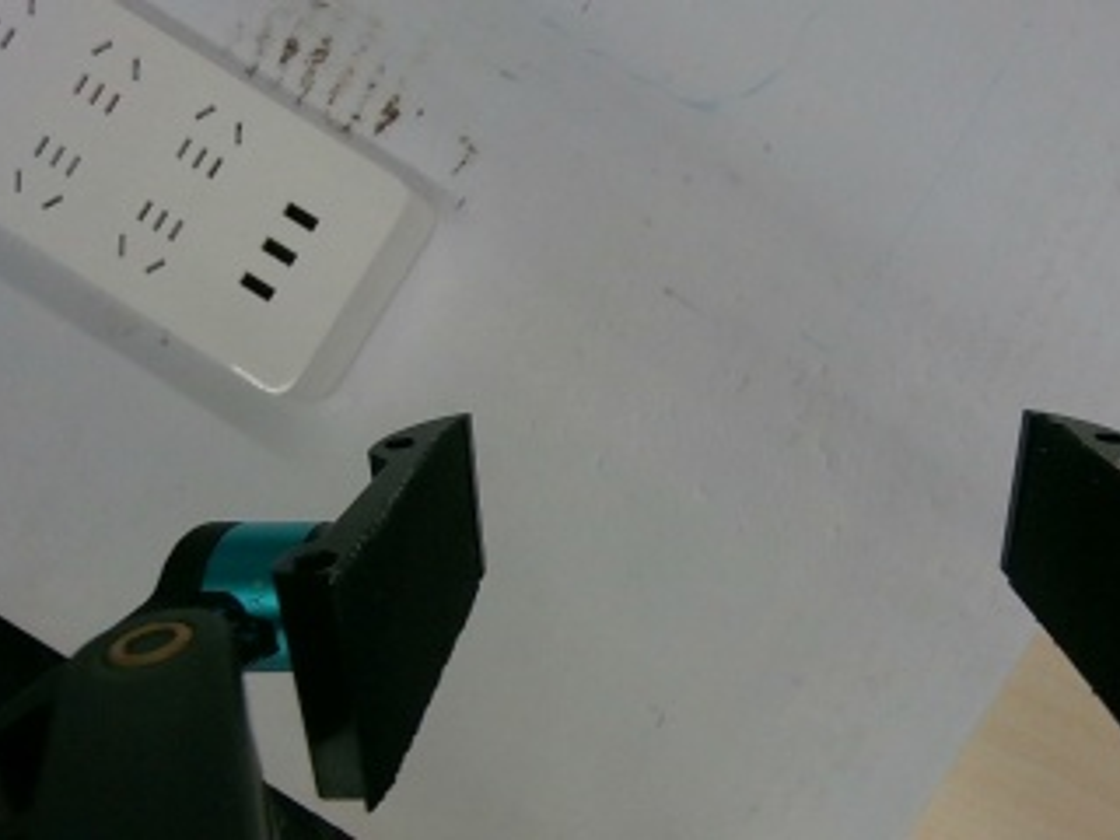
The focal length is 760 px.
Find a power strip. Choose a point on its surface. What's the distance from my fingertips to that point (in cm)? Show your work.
Where the fingertips would meet: at (723, 477), depth ≈ 11.2 cm
Power strip: at (106, 148), depth ≈ 25.6 cm
Ahead = object depth - fingertip depth = 25.6 - 11.2 = 14.4 cm
Right of the fingertips ≈ -19.8 cm
Down from the fingertips ≈ -10.1 cm
Distance = √(ahead² + right² + down²) = √(14.4² + (-19.8)² + (-10.1)²) = 26.5 cm
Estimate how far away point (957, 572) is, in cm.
27.6
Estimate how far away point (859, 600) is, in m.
0.276
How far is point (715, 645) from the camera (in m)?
0.277
